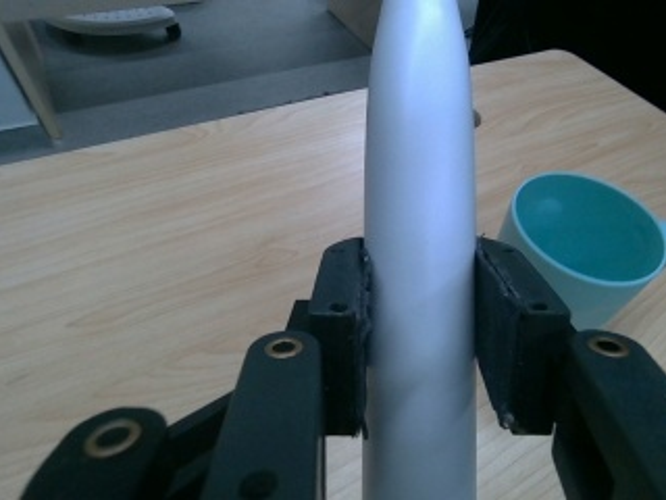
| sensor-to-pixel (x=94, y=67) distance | 164 cm |
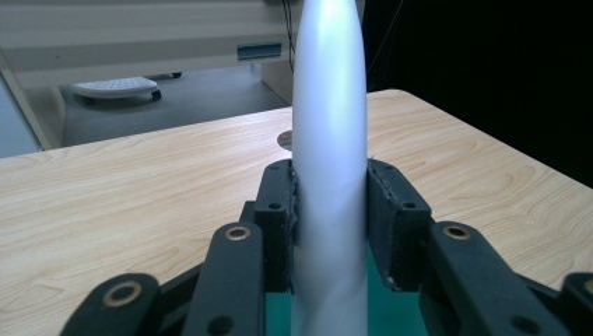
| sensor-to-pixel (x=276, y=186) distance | 9 cm |
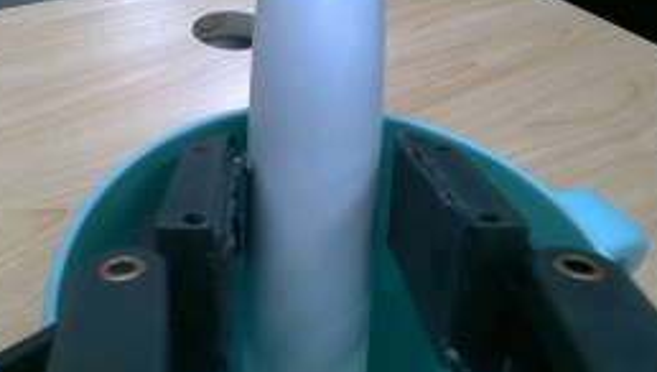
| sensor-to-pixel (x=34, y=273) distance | 19 cm |
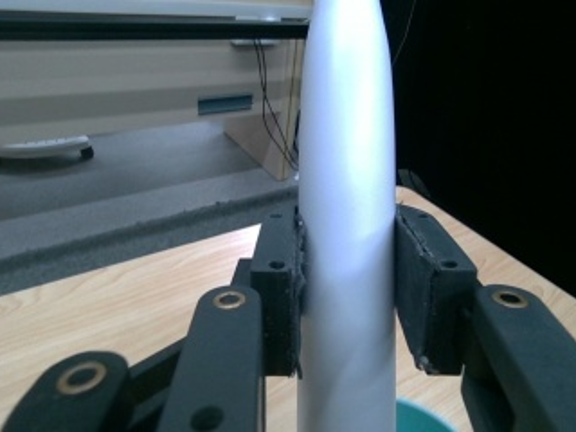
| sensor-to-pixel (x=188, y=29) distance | 108 cm |
